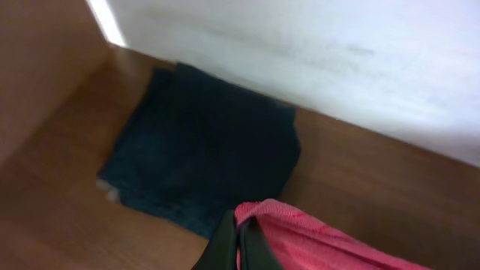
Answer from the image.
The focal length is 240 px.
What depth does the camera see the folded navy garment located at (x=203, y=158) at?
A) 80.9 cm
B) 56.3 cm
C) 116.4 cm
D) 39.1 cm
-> D) 39.1 cm
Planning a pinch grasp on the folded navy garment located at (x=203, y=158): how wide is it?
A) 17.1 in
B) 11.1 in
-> B) 11.1 in
